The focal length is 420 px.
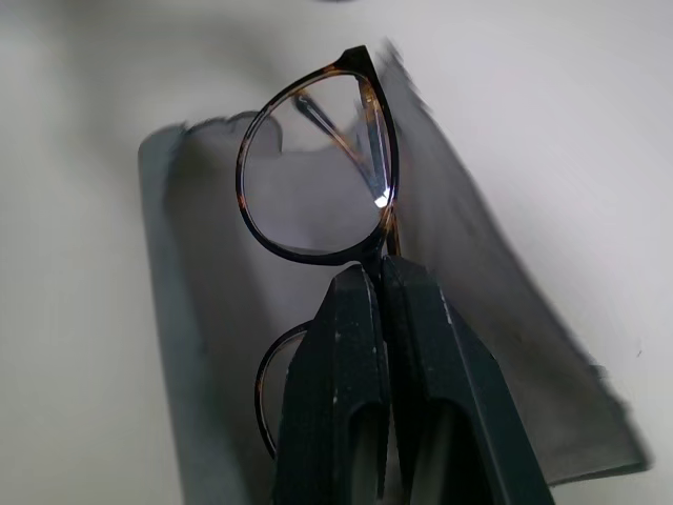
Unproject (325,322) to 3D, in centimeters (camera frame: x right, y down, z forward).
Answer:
(-0.1, 1.2, 7.2)

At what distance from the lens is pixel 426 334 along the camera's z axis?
66 millimetres

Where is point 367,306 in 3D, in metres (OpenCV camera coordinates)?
(0.006, 0.009, 0.072)

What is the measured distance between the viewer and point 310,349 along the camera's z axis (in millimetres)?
68

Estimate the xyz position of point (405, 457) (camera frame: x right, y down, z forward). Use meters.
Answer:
(0.012, 0.033, 0.066)

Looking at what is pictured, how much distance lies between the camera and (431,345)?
0.210 ft

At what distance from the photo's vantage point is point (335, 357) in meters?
0.063

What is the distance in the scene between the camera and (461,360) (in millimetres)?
62

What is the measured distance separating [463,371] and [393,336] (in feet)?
0.045

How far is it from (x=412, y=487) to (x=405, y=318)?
1.04 inches

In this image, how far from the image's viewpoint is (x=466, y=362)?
64 mm

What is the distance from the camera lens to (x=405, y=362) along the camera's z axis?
6.5 centimetres

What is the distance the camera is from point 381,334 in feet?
0.222

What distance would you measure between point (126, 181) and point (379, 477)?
0.162 m

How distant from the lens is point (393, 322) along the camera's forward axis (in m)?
0.072
